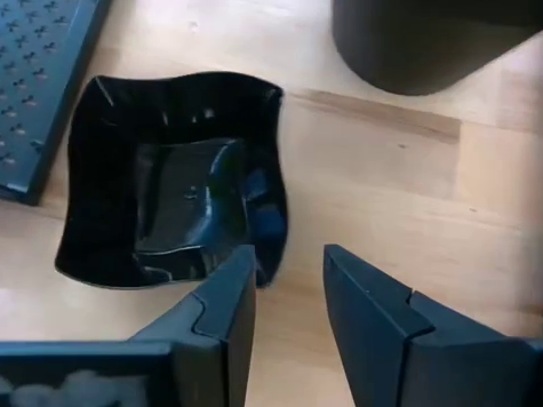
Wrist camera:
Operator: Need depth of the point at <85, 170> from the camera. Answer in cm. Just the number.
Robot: 17.2
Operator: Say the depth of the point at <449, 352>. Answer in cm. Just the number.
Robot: 5.0
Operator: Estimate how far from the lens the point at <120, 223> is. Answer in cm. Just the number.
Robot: 17.4
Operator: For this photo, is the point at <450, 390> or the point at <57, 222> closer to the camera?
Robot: point at <450, 390>
